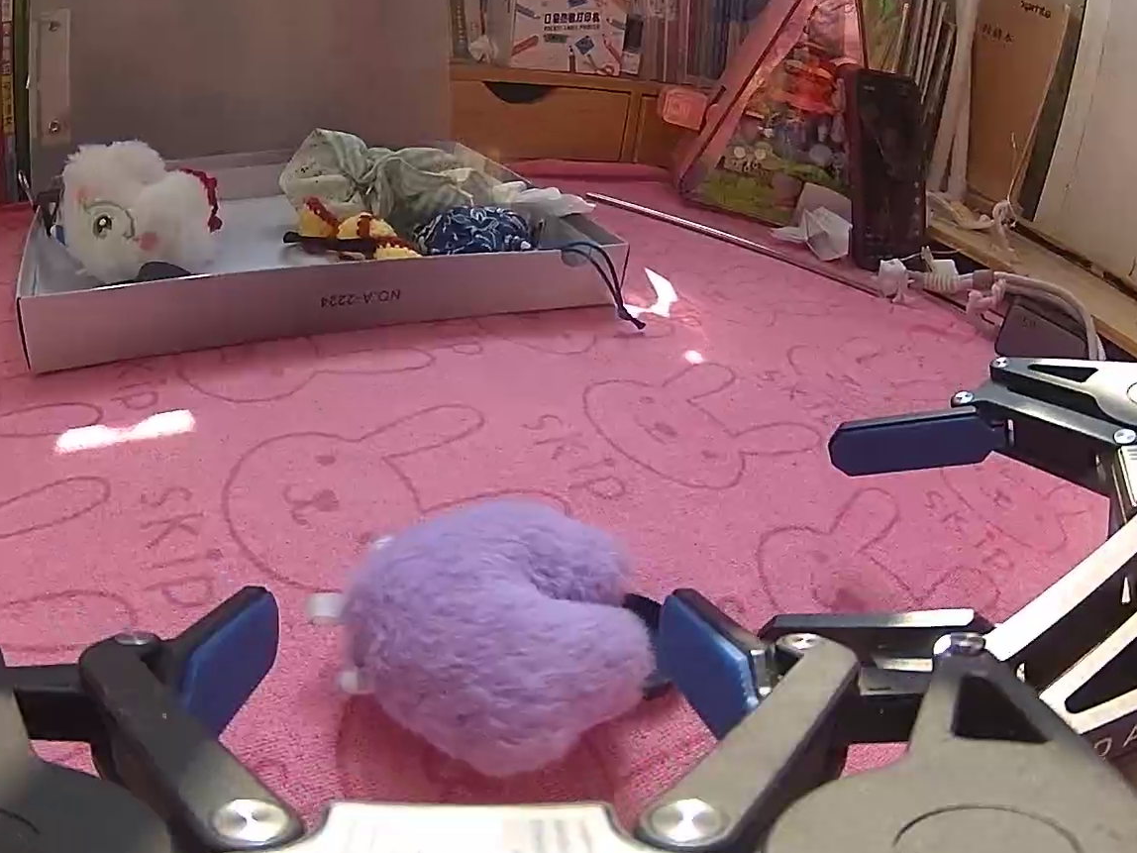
**will need to grip the fluffy purple plush, how wide is it
(Unit: m) Round it.**
0.07 m

**So which is further, the pink picture case or the open silver box?**
the pink picture case

**Is the fluffy purple plush or is the white plush sheep the farther one from the camera?**
the white plush sheep

